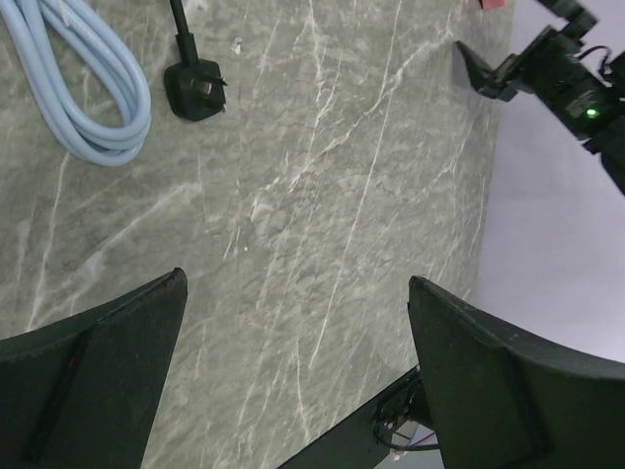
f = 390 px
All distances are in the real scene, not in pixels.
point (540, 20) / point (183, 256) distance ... 29.7 inches
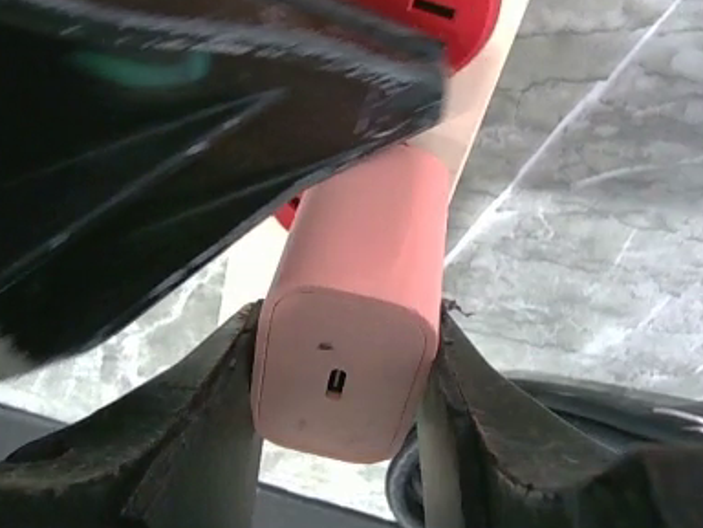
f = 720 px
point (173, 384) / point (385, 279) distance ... 1.4 inches
